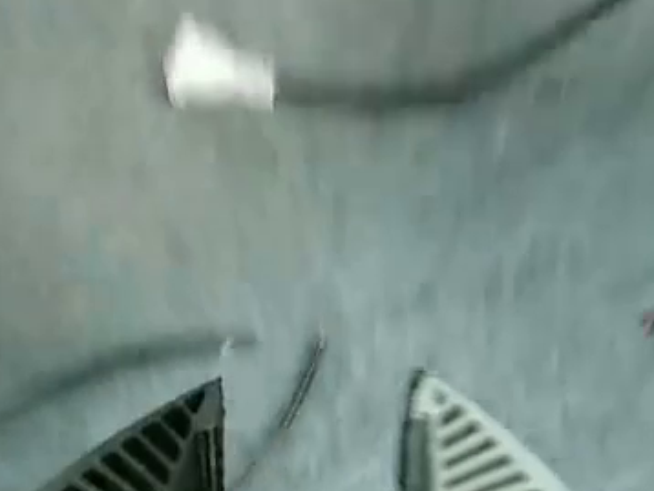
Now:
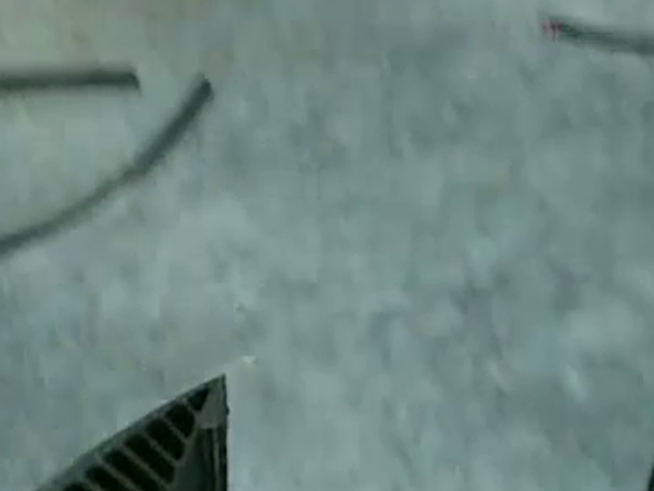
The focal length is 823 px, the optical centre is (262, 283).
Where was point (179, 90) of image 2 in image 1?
[296, 350]
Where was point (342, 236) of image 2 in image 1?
hidden
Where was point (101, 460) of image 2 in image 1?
on the gripper
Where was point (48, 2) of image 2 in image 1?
[159, 273]
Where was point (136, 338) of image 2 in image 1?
out of view
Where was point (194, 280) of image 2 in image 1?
out of view
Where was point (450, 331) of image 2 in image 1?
out of view
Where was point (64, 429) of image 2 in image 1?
out of view
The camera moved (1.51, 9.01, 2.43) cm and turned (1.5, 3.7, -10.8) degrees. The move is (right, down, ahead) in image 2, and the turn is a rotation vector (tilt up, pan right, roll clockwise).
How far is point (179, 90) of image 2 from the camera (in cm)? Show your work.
Match in image 1: (296, 350)
Lens distortion: small
With the camera's turn undone = (296, 350) rotated by (-1.5, -3.7, 10.8) degrees = (228, 372)
Disparity in y = 372 - 90 = 282 px
Pixels from centre = 372 - 283 = 89 px
Depth = (focal length * move down - pixels from centre * move ahead) / disparity = (823 * 9.01 - 89 * 2.43) / 282 = (7415.23 - 216.27) / 282 = 7198.96 / 282 = 25.5 cm
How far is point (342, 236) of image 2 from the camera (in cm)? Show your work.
Match in image 1: hidden, so can't triangulate
Depth by eye: about 23.0 cm
